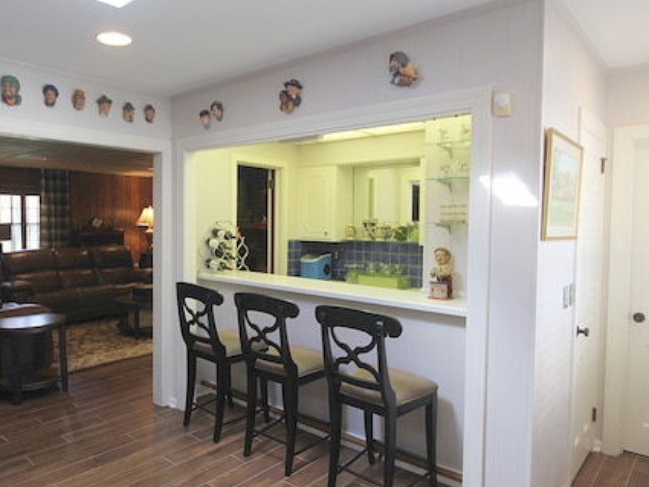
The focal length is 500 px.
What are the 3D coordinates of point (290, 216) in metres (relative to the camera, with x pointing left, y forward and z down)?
(0.38, 5.50, -0.30)

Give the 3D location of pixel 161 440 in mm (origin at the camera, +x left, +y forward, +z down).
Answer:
(1092, 3254, 1313)

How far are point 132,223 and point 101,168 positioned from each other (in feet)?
4.89

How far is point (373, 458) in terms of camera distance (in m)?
2.89

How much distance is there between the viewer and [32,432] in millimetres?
3337

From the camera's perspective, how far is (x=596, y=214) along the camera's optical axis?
3.11m

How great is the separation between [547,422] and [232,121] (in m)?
2.53

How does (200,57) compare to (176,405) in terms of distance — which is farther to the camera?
(176,405)

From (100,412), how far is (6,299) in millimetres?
3349

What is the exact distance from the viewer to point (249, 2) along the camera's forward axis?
2.15m

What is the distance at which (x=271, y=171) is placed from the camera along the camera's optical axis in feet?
17.8

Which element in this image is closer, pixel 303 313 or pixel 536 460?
pixel 536 460

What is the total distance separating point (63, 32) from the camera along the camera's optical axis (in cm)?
246

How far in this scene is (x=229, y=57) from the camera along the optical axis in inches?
114

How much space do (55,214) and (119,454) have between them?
666 cm

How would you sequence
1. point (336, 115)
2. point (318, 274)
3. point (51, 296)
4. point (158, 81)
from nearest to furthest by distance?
point (336, 115), point (158, 81), point (318, 274), point (51, 296)

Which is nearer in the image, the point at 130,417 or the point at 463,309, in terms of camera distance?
the point at 463,309

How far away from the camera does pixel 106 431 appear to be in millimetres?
3382

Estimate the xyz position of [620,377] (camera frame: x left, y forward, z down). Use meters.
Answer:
(-1.86, 3.26, 0.85)

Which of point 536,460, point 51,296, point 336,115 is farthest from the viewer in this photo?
point 51,296

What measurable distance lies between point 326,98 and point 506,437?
192 cm

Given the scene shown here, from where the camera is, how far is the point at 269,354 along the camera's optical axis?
9.91 ft

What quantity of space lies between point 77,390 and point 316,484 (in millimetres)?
2560
